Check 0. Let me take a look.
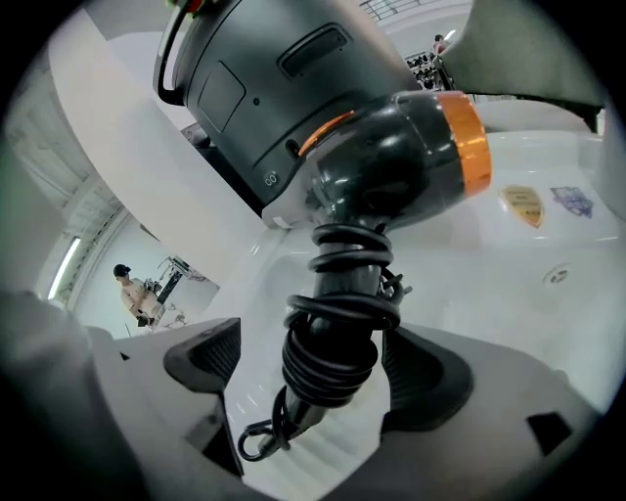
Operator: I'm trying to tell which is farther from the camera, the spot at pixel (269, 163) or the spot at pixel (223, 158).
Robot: the spot at pixel (223, 158)
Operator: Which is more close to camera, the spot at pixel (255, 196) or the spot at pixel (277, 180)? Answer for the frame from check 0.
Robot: the spot at pixel (277, 180)
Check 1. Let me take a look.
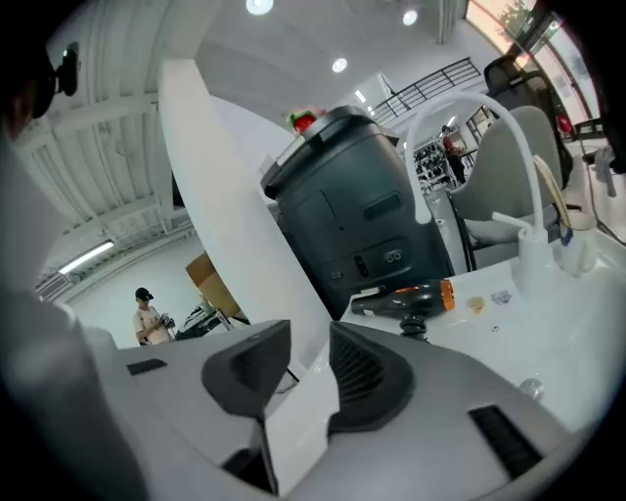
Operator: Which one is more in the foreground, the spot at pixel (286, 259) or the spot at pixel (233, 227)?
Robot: the spot at pixel (233, 227)
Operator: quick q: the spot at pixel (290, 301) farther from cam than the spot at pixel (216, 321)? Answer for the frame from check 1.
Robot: no
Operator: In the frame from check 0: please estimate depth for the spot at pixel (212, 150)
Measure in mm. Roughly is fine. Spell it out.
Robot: three hundred ninety-five millimetres
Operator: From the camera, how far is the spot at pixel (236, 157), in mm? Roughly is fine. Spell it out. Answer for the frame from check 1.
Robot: five hundred thirty-eight millimetres
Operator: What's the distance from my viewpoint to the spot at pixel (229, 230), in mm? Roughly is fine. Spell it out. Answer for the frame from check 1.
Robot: four hundred seventy millimetres
